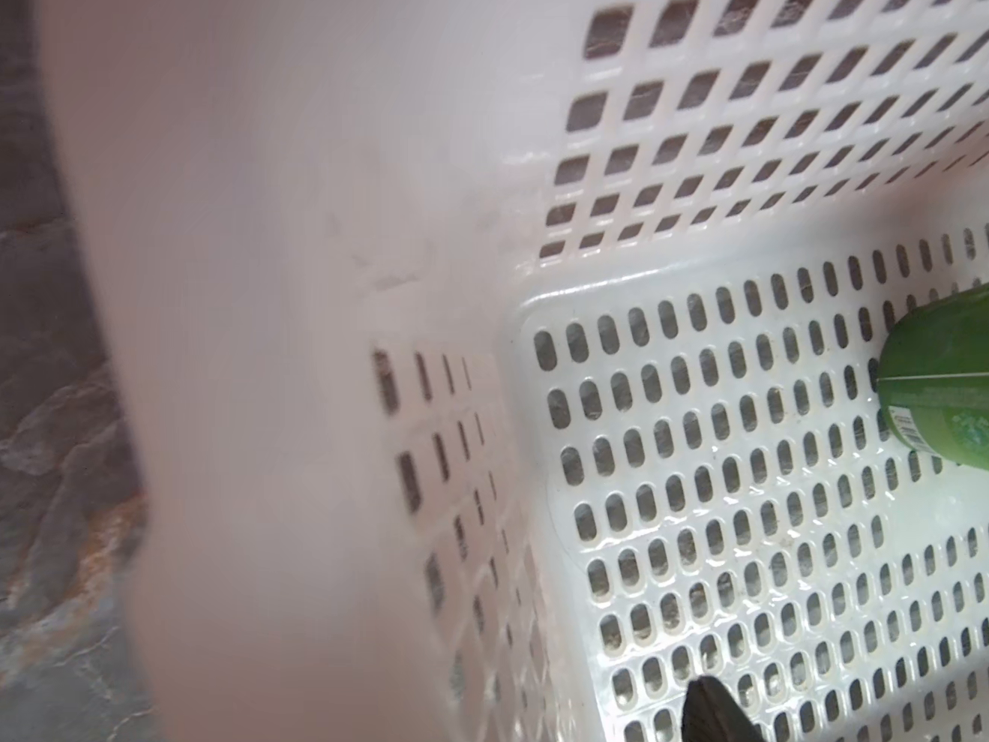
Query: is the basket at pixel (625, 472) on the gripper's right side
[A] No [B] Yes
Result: B
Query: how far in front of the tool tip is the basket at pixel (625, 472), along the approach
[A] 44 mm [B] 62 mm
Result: B
